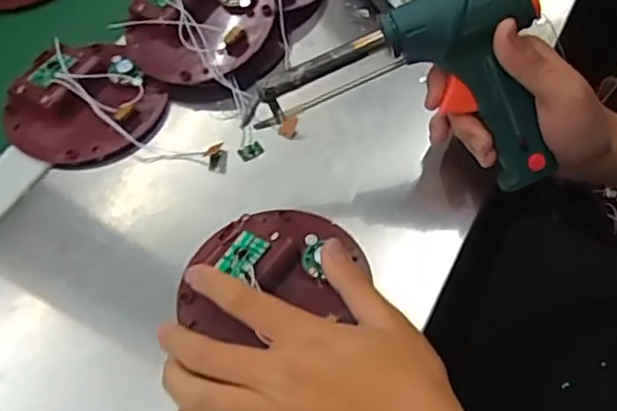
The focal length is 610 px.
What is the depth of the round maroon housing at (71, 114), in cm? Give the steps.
Edges: (4, 104), (169, 103)
Actual span ≈ 12.7 cm
Apparent span = √((169 - 4)² + (104 - 103)²) = 165 px
Depth = focal length · actual span / apparent span = 610 · 12.7 / 165 = 47.0 cm
